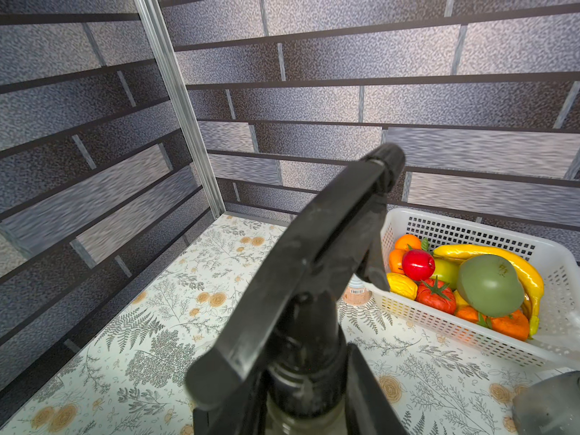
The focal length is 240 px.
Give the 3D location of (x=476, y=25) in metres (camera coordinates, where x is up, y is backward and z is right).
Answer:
(0.304, -0.397, 0.316)

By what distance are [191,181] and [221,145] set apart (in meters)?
0.154

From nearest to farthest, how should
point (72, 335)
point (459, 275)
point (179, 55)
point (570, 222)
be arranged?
point (459, 275)
point (570, 222)
point (72, 335)
point (179, 55)

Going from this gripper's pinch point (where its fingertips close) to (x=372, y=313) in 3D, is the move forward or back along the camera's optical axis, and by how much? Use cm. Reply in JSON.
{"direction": "forward", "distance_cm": 41.9}

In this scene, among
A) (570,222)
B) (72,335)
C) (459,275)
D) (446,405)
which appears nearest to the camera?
(446,405)

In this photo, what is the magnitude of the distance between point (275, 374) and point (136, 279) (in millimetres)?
758

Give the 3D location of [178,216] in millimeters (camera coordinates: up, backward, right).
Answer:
(2, -795, -351)

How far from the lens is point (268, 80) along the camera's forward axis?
0.600 meters

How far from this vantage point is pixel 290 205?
2.593ft

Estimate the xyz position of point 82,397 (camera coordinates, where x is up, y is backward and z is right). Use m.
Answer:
(-0.311, -0.471, -0.384)

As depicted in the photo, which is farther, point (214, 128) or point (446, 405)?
point (214, 128)

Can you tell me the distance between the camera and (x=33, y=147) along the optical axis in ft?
1.561

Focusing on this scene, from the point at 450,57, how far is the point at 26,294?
90.5 centimetres

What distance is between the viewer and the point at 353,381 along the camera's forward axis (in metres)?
0.076

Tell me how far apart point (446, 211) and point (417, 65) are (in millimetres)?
320

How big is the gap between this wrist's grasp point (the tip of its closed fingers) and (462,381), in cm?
46.5

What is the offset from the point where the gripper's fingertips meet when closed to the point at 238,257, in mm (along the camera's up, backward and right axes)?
(-55, -613, -151)

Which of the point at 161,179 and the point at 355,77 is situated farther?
the point at 161,179

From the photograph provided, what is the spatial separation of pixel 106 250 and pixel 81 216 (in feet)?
0.318

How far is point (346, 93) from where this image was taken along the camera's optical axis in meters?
0.542

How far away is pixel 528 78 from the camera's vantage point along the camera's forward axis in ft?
1.315

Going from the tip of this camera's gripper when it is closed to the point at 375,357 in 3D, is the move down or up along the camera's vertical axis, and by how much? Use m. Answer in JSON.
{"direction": "down", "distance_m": 0.194}

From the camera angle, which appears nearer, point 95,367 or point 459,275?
point 459,275

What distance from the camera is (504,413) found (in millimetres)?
356

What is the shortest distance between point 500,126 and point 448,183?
13.9 centimetres

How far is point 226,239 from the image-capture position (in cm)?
77.8

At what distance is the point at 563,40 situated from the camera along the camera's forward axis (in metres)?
0.361
